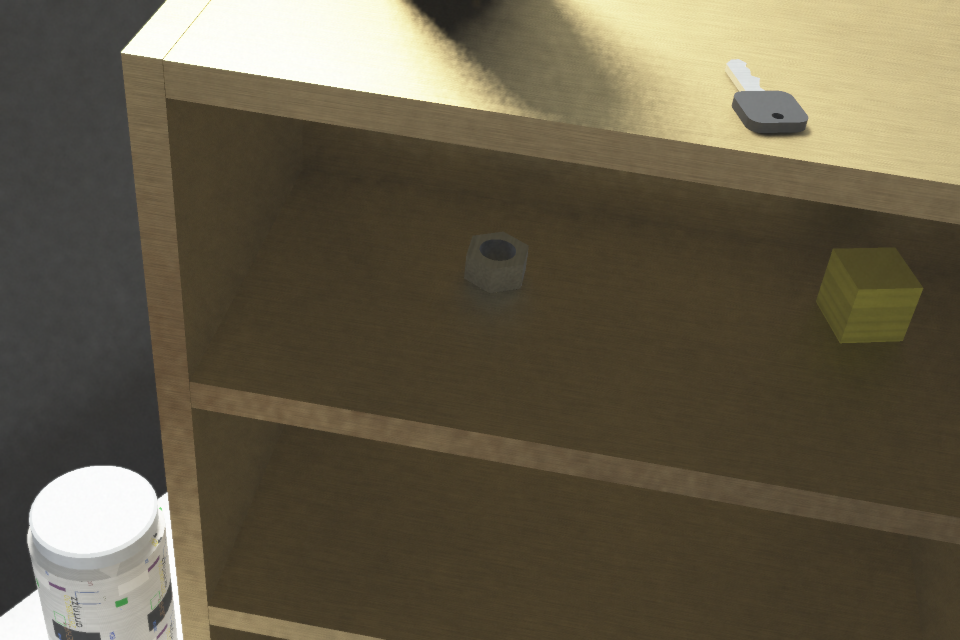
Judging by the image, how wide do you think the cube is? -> 45 millimetres.
